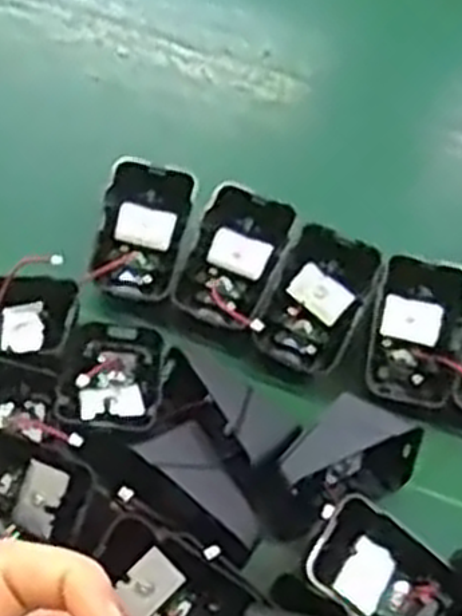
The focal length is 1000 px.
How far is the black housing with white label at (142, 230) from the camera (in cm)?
50.3
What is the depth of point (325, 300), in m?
0.471
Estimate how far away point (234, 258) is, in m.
0.487
